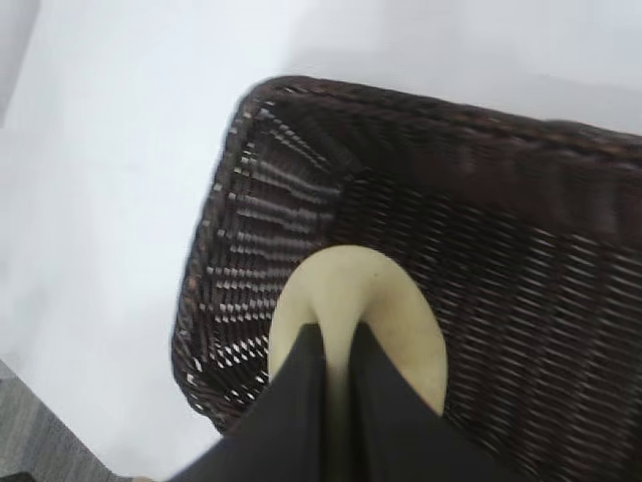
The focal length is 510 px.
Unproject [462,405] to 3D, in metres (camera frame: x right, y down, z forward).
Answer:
(0.080, 0.101, 0.299)

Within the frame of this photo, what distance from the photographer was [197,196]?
17.77 inches

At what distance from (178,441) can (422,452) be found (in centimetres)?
39.6

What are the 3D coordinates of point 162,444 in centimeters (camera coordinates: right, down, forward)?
(-13.3, 17.5, 42.3)

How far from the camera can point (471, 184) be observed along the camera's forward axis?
0.935ft

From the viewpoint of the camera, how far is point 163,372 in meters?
0.436

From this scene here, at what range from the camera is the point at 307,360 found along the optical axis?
3.85 inches

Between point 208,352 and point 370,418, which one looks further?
point 208,352

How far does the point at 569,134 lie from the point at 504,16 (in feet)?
0.570

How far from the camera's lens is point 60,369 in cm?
50.0

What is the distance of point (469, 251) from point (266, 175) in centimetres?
13.3

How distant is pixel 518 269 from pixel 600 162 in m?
0.115

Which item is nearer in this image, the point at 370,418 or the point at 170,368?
the point at 370,418

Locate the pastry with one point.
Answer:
(386, 292)

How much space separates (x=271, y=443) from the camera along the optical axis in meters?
0.072

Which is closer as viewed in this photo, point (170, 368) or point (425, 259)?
point (425, 259)

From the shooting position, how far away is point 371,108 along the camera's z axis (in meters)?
0.252

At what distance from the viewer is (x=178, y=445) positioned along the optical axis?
415mm
